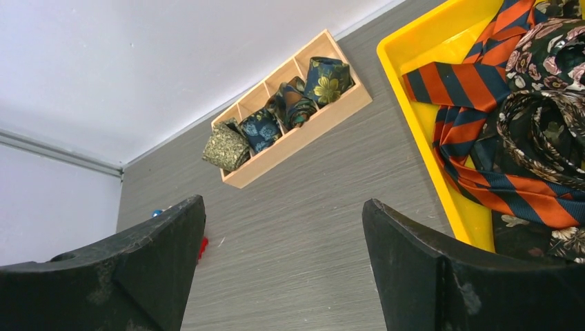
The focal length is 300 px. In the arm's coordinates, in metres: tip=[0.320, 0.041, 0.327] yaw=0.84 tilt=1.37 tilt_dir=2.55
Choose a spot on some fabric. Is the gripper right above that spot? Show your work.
Fabric: at (330, 81)
Spot straight below the gripper: (423, 269)
Gap right in the image: about -0.061 m
Gap up in the image: about 0.267 m
Image right, in the arm's axes = (cos(yaw), sin(yaw)) = (cos(0.84), sin(0.84)) = (0.667, 0.745)
Image up, in the arm's axes = (-sin(yaw), cos(yaw)) = (-0.745, 0.667)
Move = gap right * image right + gap up * image up = -0.061 * (0.667, 0.745) + 0.267 * (-0.745, 0.667) = (-0.240, 0.133) m
Target = tip + move = (0.320, 0.041) + (-0.240, 0.133) = (0.080, 0.174) m
Distance to move = sqrt((-0.240)^2 + 0.133^2) = 0.274 m
Lined up (within 0.02 m)? 0.274 >= 0.02, so no
